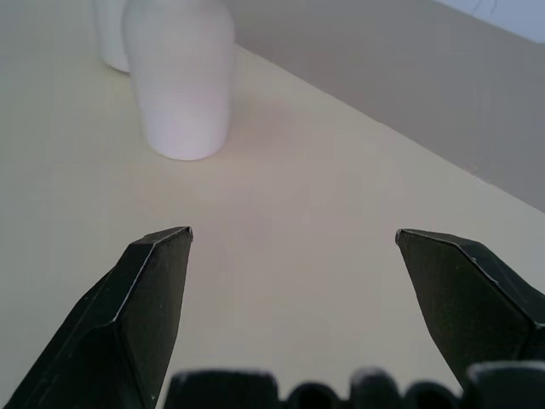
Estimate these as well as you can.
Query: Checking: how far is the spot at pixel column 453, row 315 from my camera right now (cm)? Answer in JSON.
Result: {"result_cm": 7.6}
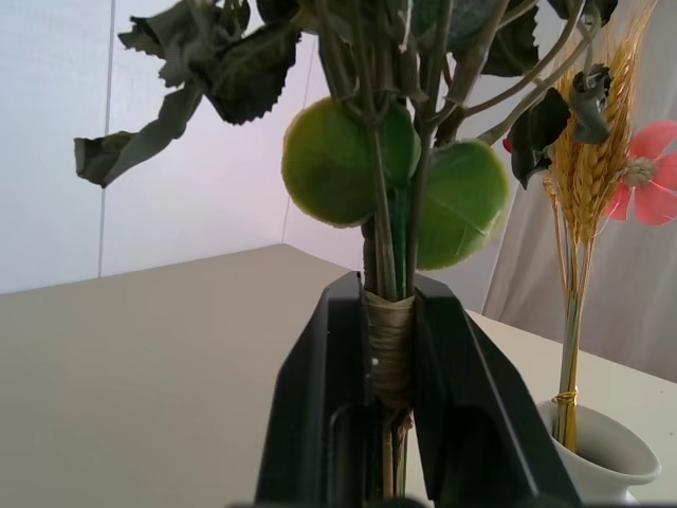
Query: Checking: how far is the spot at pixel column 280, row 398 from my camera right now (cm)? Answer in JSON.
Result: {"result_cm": 6.3}
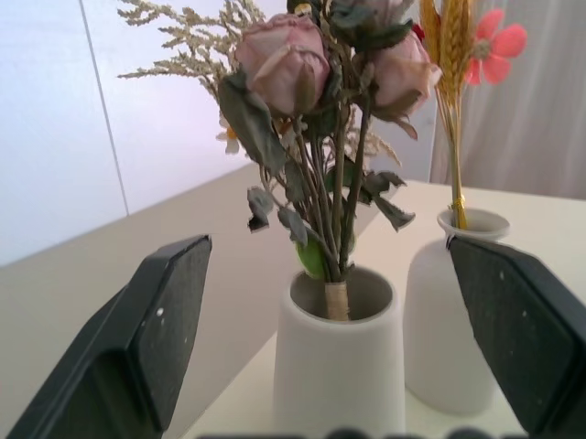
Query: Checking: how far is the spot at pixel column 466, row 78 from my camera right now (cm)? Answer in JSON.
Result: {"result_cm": 23.9}
